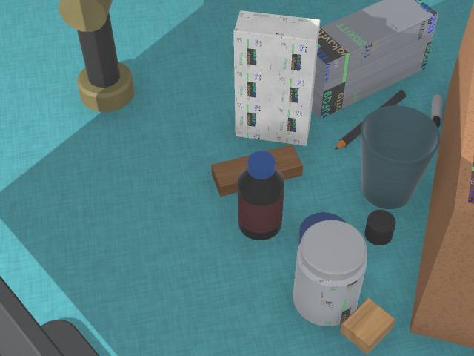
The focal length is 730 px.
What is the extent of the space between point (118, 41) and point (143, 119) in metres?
0.173

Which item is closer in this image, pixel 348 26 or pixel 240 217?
pixel 240 217

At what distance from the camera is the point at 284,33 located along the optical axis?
83.0 cm

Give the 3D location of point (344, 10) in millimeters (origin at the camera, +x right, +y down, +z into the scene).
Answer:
(169, -264, 1142)

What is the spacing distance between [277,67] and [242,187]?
157 millimetres

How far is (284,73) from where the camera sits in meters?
0.869

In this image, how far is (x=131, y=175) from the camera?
0.931 meters

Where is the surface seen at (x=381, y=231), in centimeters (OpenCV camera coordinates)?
(16.7, 6.1, 83.9)

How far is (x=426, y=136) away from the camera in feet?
2.817

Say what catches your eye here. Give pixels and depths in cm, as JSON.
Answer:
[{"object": "cap", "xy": [380, 227], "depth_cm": 84.2}, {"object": "cup", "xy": [396, 143], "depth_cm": 89.6}]

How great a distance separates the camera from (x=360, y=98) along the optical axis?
1009mm

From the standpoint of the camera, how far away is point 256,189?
31.52 inches

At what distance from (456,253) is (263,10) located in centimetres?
60.8

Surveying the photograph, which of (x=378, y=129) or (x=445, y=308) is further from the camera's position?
(x=378, y=129)

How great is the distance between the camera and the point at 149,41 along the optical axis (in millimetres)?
1097

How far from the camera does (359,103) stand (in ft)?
3.312

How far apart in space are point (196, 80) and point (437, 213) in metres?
0.424

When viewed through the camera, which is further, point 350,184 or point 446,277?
point 350,184
